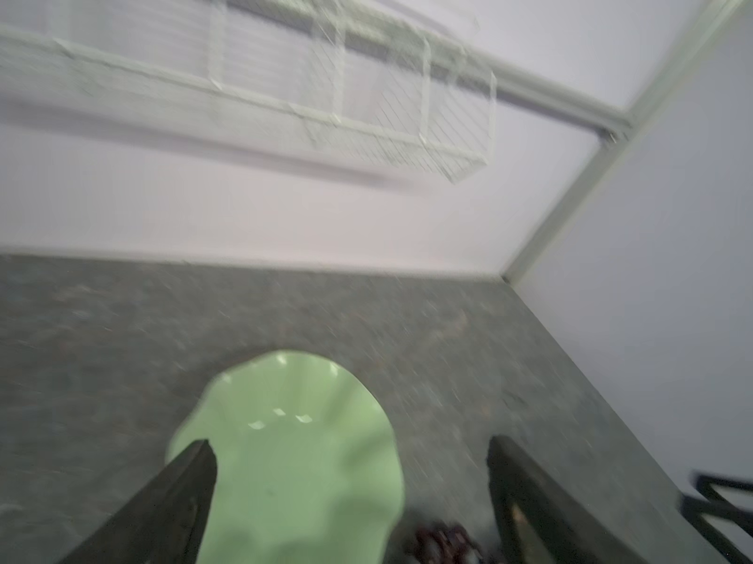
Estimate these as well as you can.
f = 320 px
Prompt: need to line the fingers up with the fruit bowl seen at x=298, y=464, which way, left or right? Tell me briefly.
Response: Left, I think.

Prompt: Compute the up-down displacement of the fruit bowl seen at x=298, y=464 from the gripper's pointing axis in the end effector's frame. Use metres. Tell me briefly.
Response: Offset is 0.254 m down.

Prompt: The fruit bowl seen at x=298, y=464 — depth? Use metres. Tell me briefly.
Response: Its depth is about 0.363 m.

